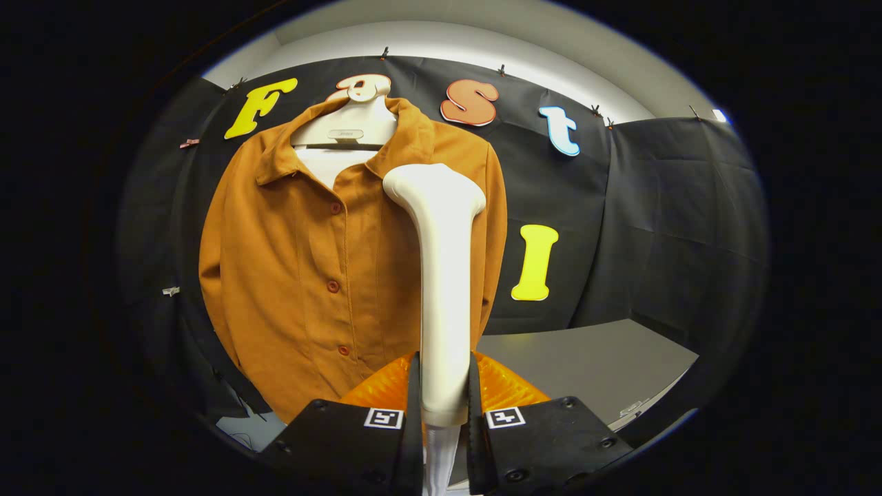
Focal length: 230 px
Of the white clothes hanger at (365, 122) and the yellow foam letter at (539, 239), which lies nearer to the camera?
the white clothes hanger
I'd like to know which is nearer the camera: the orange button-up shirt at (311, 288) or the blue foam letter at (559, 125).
the orange button-up shirt
